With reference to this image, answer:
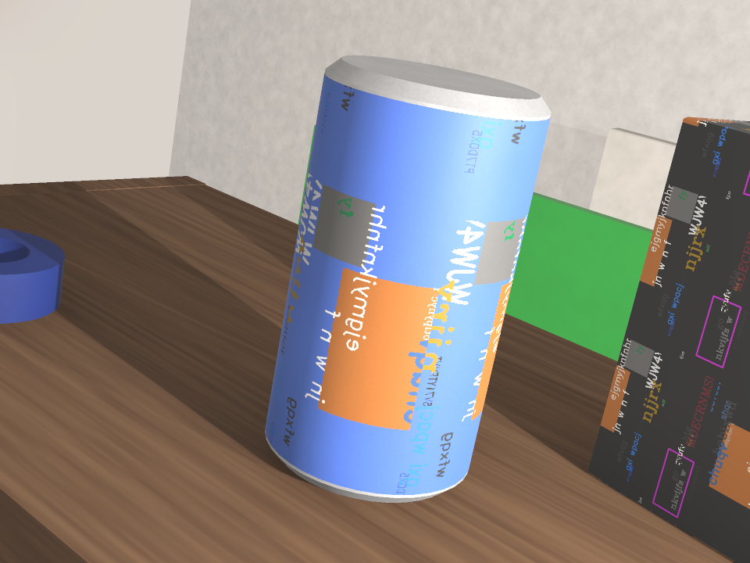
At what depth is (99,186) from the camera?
0.591 meters

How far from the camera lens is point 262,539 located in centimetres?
28.3

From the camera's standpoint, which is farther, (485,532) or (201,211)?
(201,211)

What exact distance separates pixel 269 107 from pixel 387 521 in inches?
190.65

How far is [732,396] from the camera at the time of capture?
1.031 feet

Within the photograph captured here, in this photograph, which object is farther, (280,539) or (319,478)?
(319,478)

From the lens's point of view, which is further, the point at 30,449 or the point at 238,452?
the point at 238,452

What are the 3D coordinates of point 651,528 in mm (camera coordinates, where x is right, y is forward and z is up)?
(86, 329, -76)

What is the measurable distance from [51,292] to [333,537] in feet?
0.558

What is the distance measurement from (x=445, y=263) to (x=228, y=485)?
0.297 feet

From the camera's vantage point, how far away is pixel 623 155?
2.951 m

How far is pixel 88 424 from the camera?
1.069 feet

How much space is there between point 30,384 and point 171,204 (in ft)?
0.826

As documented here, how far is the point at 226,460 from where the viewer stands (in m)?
0.320

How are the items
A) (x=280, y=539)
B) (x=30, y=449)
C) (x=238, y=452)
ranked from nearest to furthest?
(x=280, y=539) < (x=30, y=449) < (x=238, y=452)

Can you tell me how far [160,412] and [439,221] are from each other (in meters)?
0.120

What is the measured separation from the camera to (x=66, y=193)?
56.7 cm

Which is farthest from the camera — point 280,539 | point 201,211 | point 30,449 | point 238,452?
point 201,211

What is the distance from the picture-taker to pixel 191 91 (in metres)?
5.478

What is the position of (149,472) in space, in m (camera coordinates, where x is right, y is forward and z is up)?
(-0.065, 0.305, -0.055)

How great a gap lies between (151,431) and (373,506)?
0.074 metres

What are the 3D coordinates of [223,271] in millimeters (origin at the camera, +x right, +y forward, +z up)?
(-70, 491, 5)

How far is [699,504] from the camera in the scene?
325 mm
